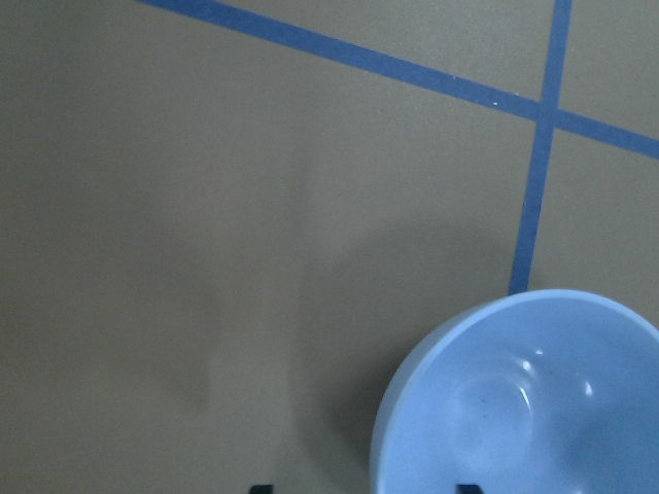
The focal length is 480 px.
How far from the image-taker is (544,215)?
0.233m

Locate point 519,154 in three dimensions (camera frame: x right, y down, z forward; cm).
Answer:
(9.2, -4.6, 23.1)

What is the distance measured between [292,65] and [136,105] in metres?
0.068

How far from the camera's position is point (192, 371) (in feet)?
0.648

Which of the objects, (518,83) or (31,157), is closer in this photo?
(31,157)

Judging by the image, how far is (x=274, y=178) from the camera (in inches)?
8.14

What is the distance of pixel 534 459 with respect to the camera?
212 mm

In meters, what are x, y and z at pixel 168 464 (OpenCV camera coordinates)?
(-0.066, 0.088, 0.195)

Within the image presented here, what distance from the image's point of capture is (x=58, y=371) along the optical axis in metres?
0.187

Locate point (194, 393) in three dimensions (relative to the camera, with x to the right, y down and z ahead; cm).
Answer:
(-5.6, 6.0, 19.8)

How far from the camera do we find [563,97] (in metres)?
0.237

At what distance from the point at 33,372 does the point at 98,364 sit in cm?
2.4

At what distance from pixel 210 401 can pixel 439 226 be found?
0.127 meters

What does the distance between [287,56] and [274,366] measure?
13.5cm

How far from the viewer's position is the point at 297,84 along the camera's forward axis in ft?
0.688

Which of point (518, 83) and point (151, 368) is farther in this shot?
point (518, 83)

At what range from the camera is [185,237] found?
19.9cm

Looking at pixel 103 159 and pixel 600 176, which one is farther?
pixel 600 176

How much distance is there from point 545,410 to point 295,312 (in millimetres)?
119

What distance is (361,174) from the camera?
21.5 centimetres

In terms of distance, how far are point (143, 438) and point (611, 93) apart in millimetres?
273
